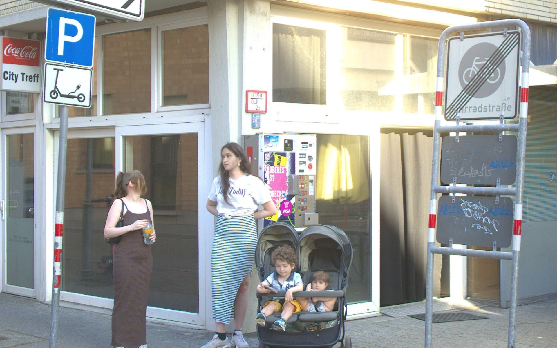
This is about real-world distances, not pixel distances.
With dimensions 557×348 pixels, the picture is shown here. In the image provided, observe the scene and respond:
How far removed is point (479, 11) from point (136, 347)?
5134 mm

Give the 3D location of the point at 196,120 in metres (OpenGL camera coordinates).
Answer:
(-0.78, 0.48, -9.58)

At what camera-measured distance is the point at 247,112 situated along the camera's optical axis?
8.94 metres

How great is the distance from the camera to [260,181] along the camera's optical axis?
8427 millimetres

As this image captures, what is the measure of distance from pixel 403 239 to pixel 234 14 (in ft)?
10.6

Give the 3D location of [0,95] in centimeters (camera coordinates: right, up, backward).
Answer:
(-342, 93, -1232)

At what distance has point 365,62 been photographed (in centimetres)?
2740

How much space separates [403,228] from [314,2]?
2820mm

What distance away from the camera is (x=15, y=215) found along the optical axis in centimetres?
1208

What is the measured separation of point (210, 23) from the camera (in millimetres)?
9529

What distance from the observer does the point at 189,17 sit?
9.69 meters

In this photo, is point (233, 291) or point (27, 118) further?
point (27, 118)

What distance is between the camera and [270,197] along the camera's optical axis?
8.39 meters

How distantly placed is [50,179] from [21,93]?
1.02 metres

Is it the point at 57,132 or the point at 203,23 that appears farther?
the point at 57,132

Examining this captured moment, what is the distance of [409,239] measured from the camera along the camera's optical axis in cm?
1088

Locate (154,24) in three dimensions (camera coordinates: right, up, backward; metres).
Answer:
(-1.24, 1.47, -10.09)

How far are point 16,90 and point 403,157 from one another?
171 inches

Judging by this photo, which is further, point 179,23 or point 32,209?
point 32,209

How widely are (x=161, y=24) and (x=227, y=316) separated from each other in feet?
10.8

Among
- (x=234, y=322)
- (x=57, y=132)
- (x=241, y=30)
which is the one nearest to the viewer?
(x=234, y=322)

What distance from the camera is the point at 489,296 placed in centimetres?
1118

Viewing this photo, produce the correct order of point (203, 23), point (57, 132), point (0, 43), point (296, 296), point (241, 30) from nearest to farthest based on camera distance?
point (296, 296) < point (241, 30) < point (203, 23) < point (57, 132) < point (0, 43)
